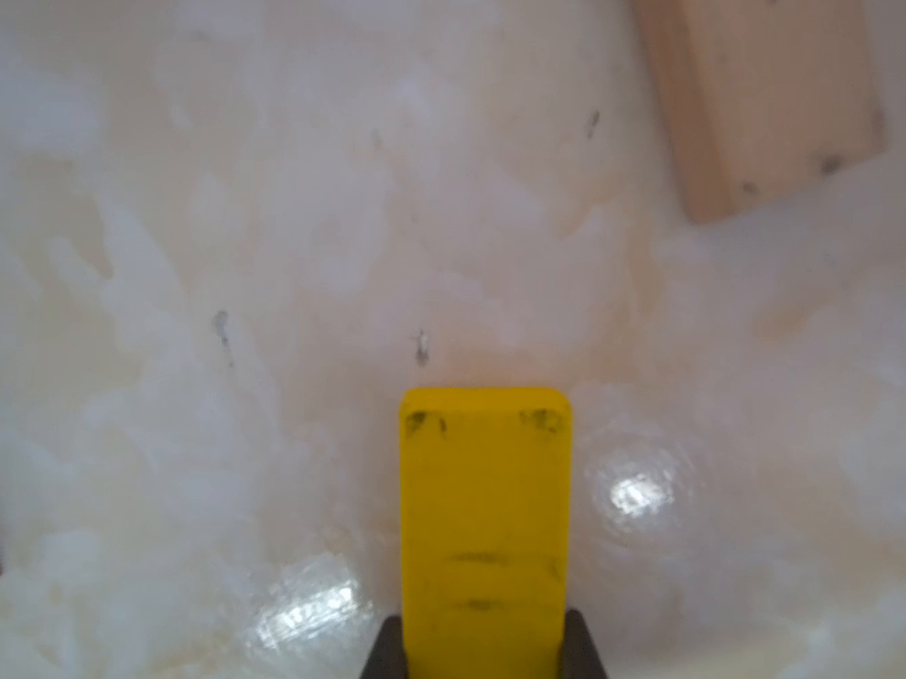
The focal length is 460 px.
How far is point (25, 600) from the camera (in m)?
0.10
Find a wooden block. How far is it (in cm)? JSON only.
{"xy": [757, 45], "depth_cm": 6.5}
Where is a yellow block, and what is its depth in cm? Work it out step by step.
Pixel: (482, 442)
Endpoints: (402, 588), (564, 588)
Size in the image = 564 - 402 = 162 px
Physical size ≈ 2.8 cm
Depth = focal length · physical size / size in the image = 460 · 2.8 / 162 = 8.0 cm
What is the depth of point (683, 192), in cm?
8.2
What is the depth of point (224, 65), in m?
0.08
